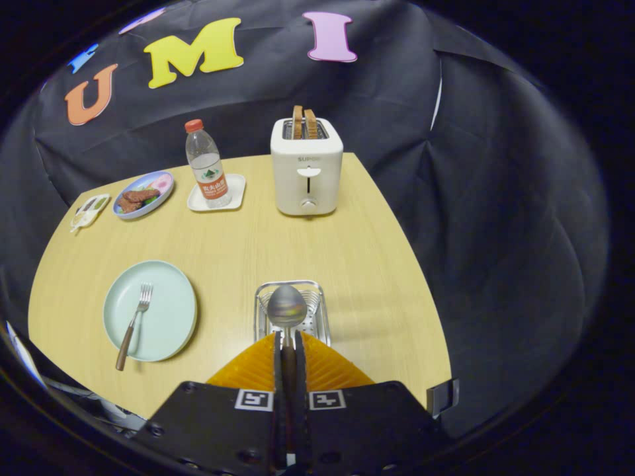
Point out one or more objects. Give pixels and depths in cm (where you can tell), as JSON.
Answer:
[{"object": "small white tray", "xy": [233, 196], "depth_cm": 46.2}, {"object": "counter", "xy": [259, 245], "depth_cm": 37.9}, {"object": "plate", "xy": [173, 317], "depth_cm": 25.6}, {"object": "wire cutlery holder", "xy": [311, 316]}, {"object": "fork", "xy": [133, 325], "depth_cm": 22.2}, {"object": "water bottle", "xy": [207, 164]}]

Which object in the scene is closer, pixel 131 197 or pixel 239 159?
pixel 131 197

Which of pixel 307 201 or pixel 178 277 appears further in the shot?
pixel 307 201

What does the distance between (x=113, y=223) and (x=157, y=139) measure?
0.40 m

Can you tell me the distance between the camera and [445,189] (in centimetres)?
67.8

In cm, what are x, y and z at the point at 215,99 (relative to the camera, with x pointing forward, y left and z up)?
(49.0, 31.3, 53.1)

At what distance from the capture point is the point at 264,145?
26.73 inches

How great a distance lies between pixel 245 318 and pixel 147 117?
82.3 cm

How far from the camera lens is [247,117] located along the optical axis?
577 millimetres

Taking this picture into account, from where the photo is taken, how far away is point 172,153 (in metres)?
0.60

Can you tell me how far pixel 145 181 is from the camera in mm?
480

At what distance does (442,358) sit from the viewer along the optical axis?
238mm

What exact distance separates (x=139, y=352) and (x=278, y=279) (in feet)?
0.94

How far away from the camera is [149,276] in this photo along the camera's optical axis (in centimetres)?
29.4

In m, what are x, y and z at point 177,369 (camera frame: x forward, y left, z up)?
(0.199, 0.196, -0.224)

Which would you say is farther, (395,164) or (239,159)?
(395,164)

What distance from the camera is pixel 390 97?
555 millimetres

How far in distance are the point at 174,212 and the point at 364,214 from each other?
0.44 meters
